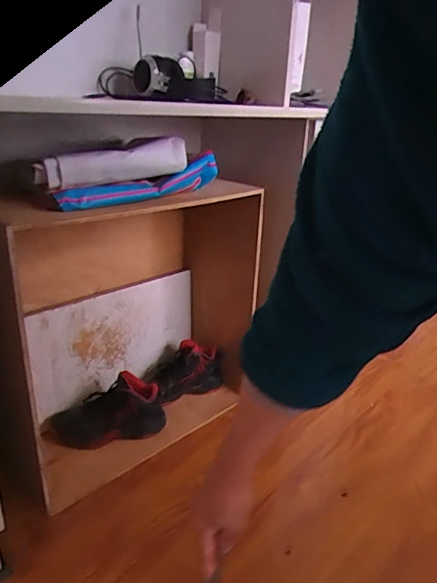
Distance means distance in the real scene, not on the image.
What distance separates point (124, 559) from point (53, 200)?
26.01 inches

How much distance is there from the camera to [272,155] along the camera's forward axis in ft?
3.500

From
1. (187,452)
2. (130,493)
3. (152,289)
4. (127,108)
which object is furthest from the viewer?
(152,289)

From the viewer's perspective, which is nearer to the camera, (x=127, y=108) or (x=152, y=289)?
(x=127, y=108)

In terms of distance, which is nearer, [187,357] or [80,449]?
[80,449]

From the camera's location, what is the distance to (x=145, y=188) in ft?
2.872

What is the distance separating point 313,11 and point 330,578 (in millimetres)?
1430

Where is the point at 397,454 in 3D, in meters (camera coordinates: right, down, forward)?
(0.431, 0.391, 1.088)

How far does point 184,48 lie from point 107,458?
109.7cm

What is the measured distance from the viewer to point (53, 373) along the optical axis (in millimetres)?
1100

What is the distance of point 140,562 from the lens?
0.839m

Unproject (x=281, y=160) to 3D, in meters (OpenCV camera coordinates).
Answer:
(0.149, -0.313, 1.083)

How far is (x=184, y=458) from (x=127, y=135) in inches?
30.22

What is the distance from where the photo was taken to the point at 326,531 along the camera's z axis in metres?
0.914

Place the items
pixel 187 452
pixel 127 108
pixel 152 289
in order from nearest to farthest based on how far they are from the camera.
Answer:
pixel 127 108 → pixel 187 452 → pixel 152 289

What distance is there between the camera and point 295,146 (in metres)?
1.093

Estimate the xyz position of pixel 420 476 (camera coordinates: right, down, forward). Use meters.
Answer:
(0.466, 0.426, 1.045)

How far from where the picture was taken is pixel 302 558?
0.861 m

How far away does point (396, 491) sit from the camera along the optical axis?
39.33 inches

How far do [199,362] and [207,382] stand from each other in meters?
0.088

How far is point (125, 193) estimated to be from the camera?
2.790 feet

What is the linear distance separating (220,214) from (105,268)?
1.087 ft

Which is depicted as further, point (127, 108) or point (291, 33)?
point (291, 33)
